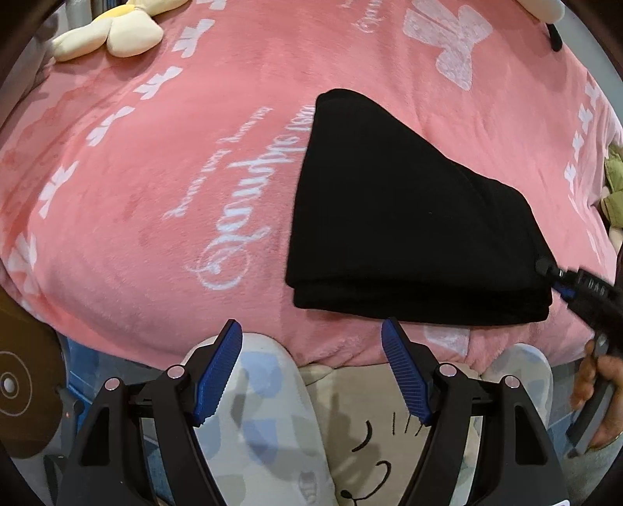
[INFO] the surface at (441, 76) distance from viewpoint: 36.9 cm.
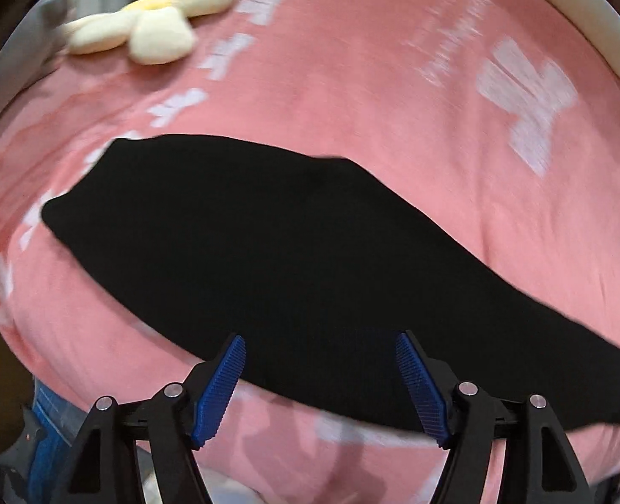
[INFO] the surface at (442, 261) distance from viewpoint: 24.2 cm.
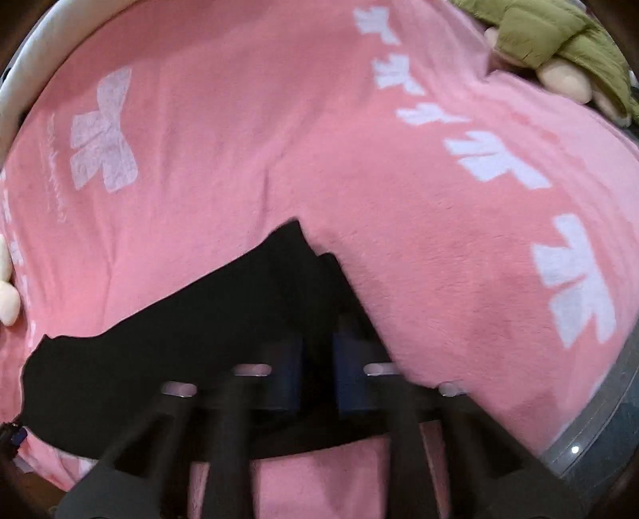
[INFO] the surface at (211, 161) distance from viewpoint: 32.3 cm.
